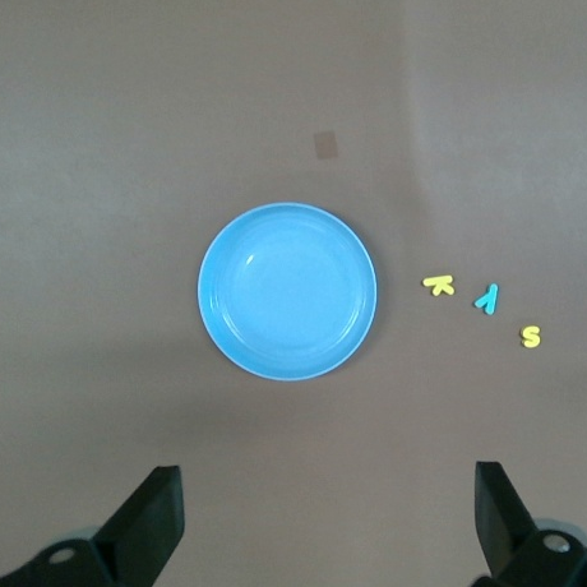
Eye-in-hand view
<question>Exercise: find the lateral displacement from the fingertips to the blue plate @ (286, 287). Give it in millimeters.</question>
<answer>left 77 millimeters</answer>
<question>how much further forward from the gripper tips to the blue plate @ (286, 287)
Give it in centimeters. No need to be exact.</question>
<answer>40 centimeters</answer>
